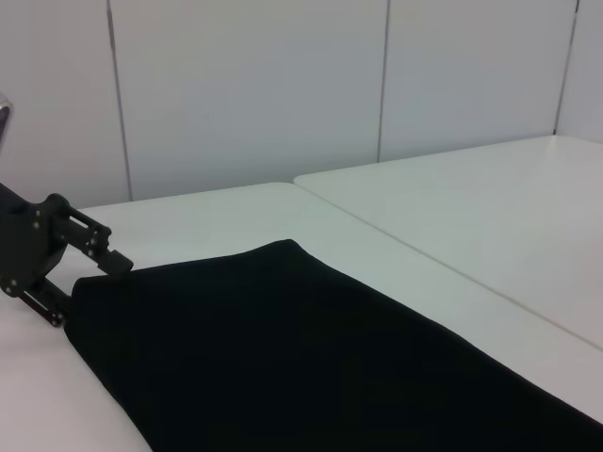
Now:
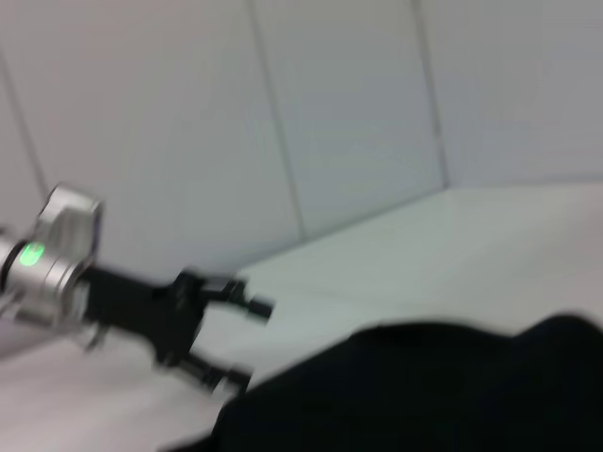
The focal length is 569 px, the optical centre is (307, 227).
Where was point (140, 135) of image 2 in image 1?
[222, 0]
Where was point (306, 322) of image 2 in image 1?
[351, 266]
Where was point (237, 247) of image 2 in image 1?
[300, 150]
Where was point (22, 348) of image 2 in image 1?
hidden
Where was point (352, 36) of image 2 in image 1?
out of view
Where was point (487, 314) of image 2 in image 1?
[563, 320]
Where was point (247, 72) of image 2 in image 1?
out of view
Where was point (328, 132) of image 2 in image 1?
[433, 42]
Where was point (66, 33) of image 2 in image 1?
out of view
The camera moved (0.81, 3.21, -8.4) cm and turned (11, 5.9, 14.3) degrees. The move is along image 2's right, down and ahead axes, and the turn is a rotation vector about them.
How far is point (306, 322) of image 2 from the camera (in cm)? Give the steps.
Same point in image 1: (351, 266)
Lens distortion: small
Without the rotation = (351, 266) rotated by (-11, -5.9, -14.3) degrees = (316, 372)
Disparity in y = 372 - 322 = 50 px
Pixels from centre = 372 - 227 = 145 px
Depth = (focal length * move down - pixels from centre * move ahead) / disparity = (569 * 3.21 - 145 * (-8.4)) / 50 = (1826.49 - (-1218)) / 50 = 3044.49 / 50 = 60.9 cm
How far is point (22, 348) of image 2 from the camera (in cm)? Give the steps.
Same point in image 1: hidden, so can't triangulate
Depth by eye ~ 75.7 cm
